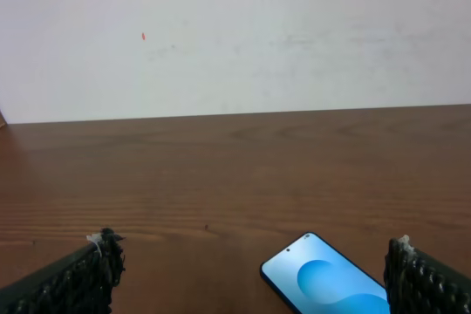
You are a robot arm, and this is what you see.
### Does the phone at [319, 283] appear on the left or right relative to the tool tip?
Right

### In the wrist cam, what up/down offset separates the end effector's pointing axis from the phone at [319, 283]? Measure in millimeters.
141 mm down

